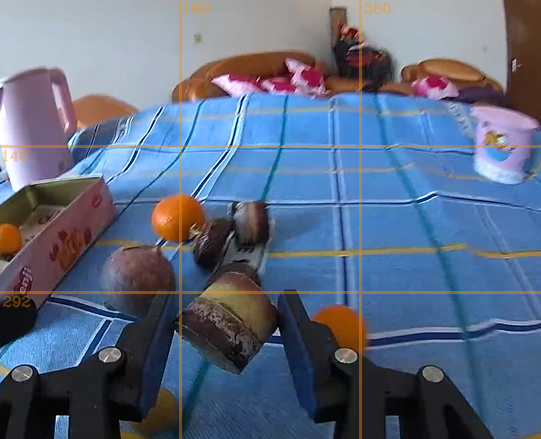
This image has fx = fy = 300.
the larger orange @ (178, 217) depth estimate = 242mm
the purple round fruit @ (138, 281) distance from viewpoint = 159mm
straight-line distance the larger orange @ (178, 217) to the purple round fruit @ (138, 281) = 91mm
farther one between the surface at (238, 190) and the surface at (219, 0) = the surface at (219, 0)
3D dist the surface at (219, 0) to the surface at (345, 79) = 1727mm
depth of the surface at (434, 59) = 3131mm
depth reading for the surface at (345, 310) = 146mm
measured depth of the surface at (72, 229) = 235mm
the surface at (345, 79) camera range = 3319mm
